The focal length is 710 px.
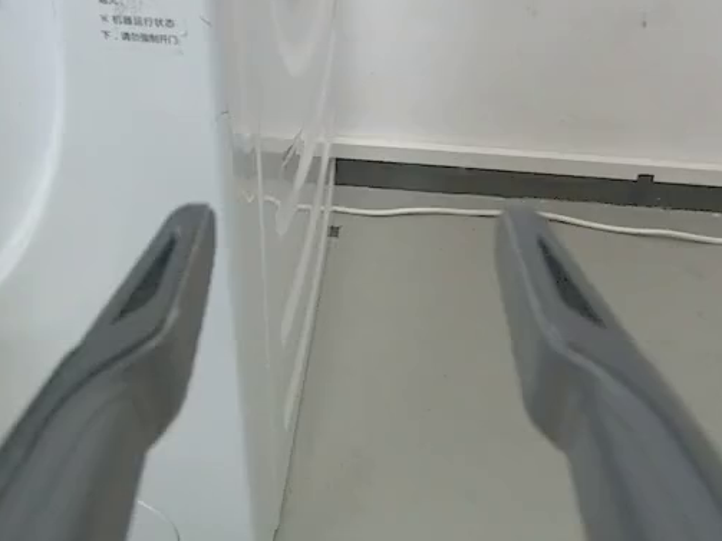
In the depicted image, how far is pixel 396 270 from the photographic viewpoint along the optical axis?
2.718 ft

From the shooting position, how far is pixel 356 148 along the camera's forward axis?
0.90 m

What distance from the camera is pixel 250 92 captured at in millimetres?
305

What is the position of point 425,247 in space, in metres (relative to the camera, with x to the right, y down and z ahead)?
(0.077, -0.030, 0.856)

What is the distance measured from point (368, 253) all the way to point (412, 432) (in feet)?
0.81

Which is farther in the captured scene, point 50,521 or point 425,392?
point 425,392

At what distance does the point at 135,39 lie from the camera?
0.826 feet

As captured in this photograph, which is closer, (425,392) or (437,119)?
(425,392)

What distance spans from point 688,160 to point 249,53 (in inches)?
28.60

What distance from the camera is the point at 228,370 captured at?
14.64 inches

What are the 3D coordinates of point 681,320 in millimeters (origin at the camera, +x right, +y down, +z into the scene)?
(343, 52, 780)

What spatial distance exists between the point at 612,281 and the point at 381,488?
0.37 metres

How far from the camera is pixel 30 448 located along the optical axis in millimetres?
72

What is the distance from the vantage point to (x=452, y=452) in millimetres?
658

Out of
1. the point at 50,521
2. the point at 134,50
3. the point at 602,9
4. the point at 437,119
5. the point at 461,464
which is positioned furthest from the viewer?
the point at 437,119

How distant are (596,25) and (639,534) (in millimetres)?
794

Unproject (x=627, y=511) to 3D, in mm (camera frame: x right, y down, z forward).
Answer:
(26, 23, 72)

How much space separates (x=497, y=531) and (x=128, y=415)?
578 millimetres

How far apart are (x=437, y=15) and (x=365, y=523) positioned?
0.53 metres

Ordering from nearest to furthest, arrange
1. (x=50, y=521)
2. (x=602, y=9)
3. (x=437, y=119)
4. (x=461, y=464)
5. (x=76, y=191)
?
(x=50, y=521) < (x=76, y=191) < (x=461, y=464) < (x=602, y=9) < (x=437, y=119)

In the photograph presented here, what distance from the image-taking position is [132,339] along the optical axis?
0.271 feet

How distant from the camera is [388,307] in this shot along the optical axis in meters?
0.78
